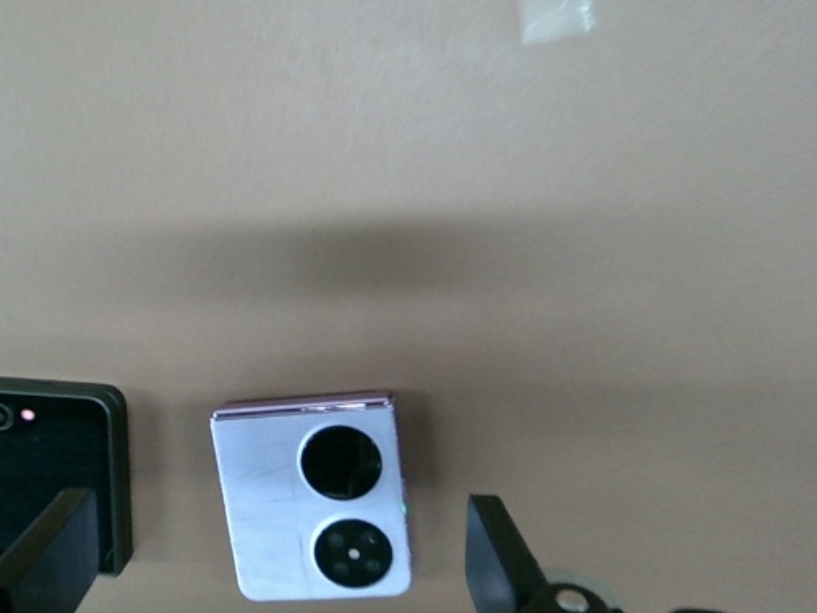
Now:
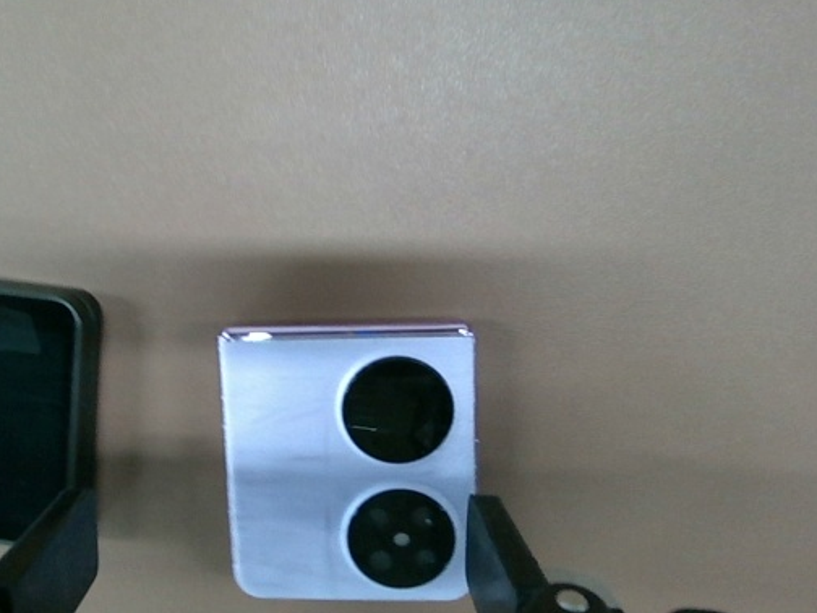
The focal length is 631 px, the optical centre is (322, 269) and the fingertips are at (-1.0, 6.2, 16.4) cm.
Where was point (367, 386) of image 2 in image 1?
[318, 447]
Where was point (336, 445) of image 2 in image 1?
[300, 490]
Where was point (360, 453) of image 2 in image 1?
[318, 494]
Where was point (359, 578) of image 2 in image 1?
[326, 582]
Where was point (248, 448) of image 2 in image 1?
[238, 495]
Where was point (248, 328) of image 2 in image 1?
[233, 408]
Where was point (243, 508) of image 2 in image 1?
[238, 537]
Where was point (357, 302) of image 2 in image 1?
[317, 378]
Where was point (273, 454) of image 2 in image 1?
[255, 499]
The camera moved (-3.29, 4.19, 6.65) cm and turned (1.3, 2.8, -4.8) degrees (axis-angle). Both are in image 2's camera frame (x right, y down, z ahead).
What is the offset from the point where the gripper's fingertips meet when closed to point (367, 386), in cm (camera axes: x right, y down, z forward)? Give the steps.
Match in image 1: (318, 447)
Lens distortion: small
With the camera's turn undone = (318, 447) rotated by (-1.3, -2.8, 4.8) degrees = (271, 461)
Shift in x = 271 - 367 = -96 px
Pixels from centre = 271 - 322 = -51 px
Depth = (focal length * move right - pixels from centre * move ahead) / shift = (631 * (-3.29) - (-51) * 6.65) / (-96) = (-2075.99 - (-339.15)) / (-96) = -1736.84 / (-96) = 18.1 cm
Right of the camera = (x - centre x) * depth / focal length = (367 - 322) * 18.1 / 631 = 1.3 cm
Down from the camera = (y - centre y) * depth / focal length = (386 - 269) * 18.1 / 631 = 3.4 cm
Offset = (right, down, depth) - fingertips = (1.3, 3.4, 18.1) - (-1.0, 6.2, 16.4) = (2.3, -2.8, 1.7) cm
Would the fingertips close on that exact spot? no
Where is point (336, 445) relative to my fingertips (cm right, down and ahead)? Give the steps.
Match in image 1: (300, 490)
Lens distortion: small
With the camera's turn undone = (300, 490) rotated by (-1.3, -2.8, 4.8) degrees = (250, 503)
Shift in x = 250 - 336 = -86 px
Pixels from centre = 250 - 322 = -72 px
Depth = (focal length * move right - pixels from centre * move ahead) / shift = (631 * (-3.29) - (-72) * 6.65) / (-86) = (-2075.99 - (-478.8)) / (-86) = -1597.19 / (-86) = 18.6 cm
Right of the camera = (x - centre x) * depth / focal length = (336 - 322) * 18.6 / 631 = 0.4 cm
Down from the camera = (y - centre y) * depth / focal length = (445 - 269) * 18.6 / 631 = 5.2 cm
Offset = (right, down, depth) - fingertips = (0.4, 5.2, 18.6) - (-1.0, 6.2, 16.4) = (1.4, -1.0, 2.2) cm
Would the fingertips close on that exact spot? no
